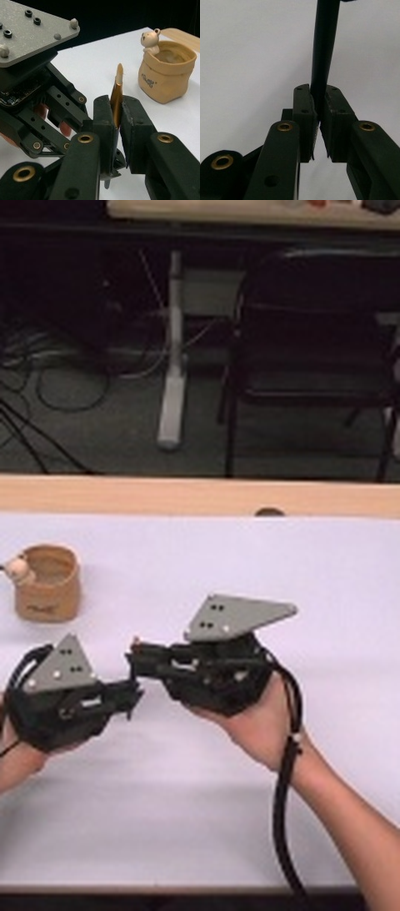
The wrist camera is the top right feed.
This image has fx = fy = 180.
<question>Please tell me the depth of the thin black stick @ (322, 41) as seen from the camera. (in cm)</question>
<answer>7.9 centimetres</answer>
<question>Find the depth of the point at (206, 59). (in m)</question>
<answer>0.230 metres</answer>
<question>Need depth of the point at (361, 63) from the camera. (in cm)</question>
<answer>22.7 centimetres</answer>
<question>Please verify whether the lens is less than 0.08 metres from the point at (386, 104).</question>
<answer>no</answer>
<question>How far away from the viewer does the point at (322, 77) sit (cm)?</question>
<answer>9.1 centimetres</answer>
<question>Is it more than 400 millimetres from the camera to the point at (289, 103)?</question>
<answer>no</answer>
